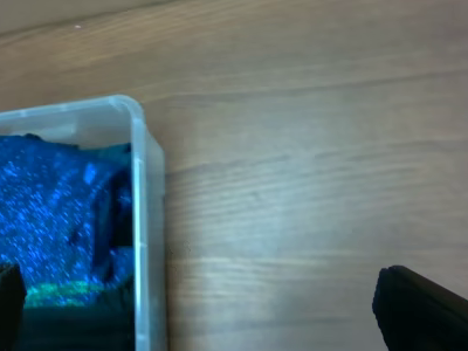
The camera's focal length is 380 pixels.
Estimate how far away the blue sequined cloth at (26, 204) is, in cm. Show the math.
Actual size ≈ 17.1 cm
Edge pixels: (25, 136), (29, 305)
Apparent size = sqrt((29 - 25)^2 + (305 - 136)^2) = 169 px
Distance from the camera = focal length * actual size / apparent size = 380 * 17.1 / 169 = 38.4 cm
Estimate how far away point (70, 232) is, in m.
0.353
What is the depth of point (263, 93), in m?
0.507
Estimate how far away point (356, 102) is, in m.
0.477
